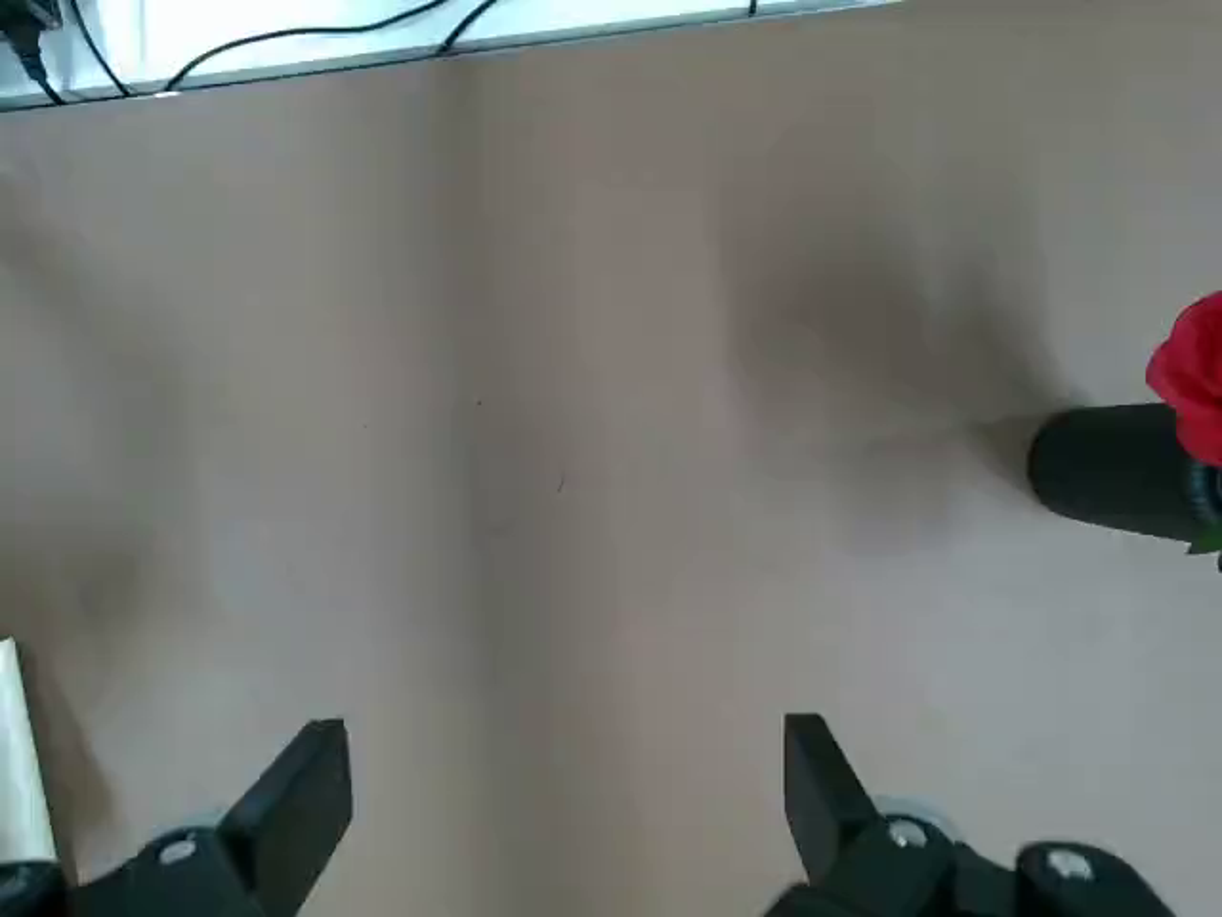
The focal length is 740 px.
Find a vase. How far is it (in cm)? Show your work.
Position in the image: (1104, 467)
Edges: (1116, 529), (1140, 405)
Apparent span = sqrt((1140 - 1116)**2 + (529 - 405)**2) = 126 px
Actual span ~ 9.2 cm
Distance from the camera = focal length * actual span / apparent span = 740 * 9.2 / 126 = 54.0 cm
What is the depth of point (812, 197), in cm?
63.7
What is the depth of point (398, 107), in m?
0.643
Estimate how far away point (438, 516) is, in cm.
65.1
